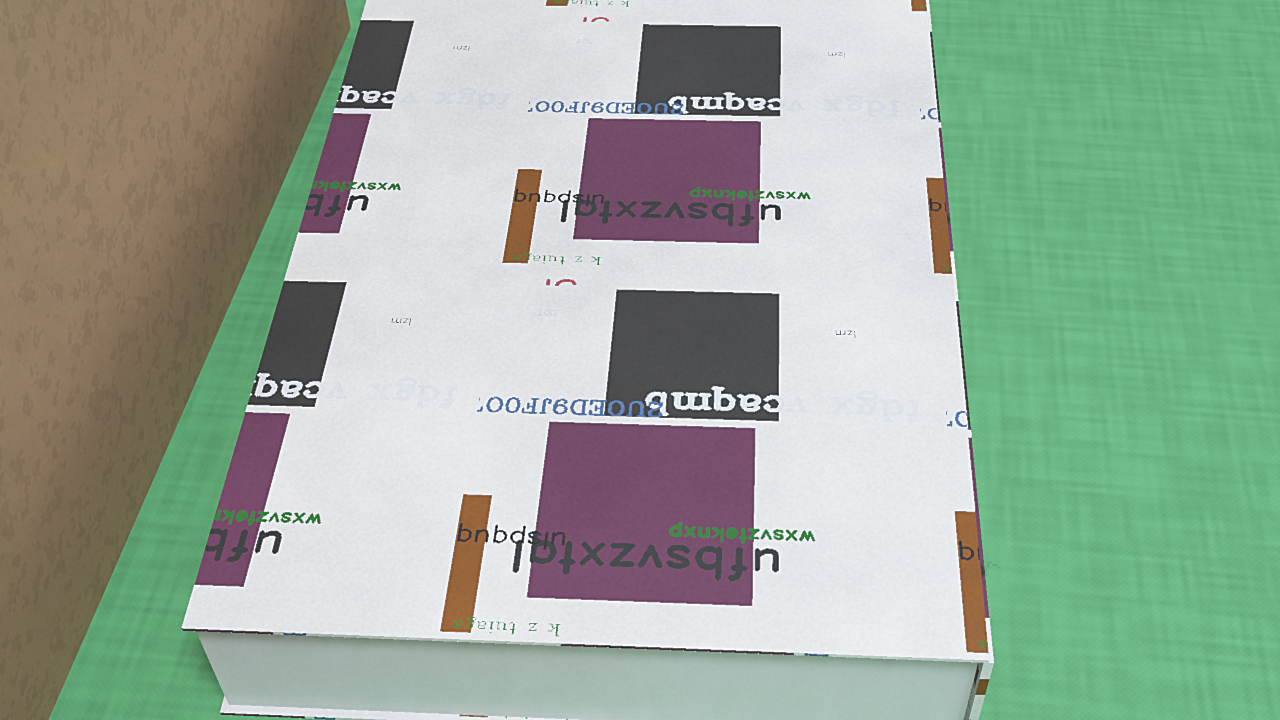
Operator: In the actual world, the point at column 493, row 81 is how far from the point at column 546, row 441 (cm)?
Robot: 13.0 centimeters.
Operator: In the actual world, the point at column 1080, row 650 is how far from the point at column 926, row 564 (cm)?
Robot: 5.3 centimeters.
Operator: In the actual world, the point at column 489, row 654 is how far from the point at column 391, row 338 (cm)?
Robot: 8.6 centimeters.
Operator: How far away does the point at column 926, row 564 sit from the point where this was shot (cm)?
Robot: 32.9 centimeters.
Operator: distance camera the point at column 489, row 654
Give it in cm.
Robot: 32.8 centimeters.
Operator: the depth at the point at column 1080, row 650 (cm)?
Robot: 35.6 centimeters.
Operator: Which has the larger depth value, the point at column 493, row 81 or the point at column 796, row 689?
Robot: The point at column 493, row 81.
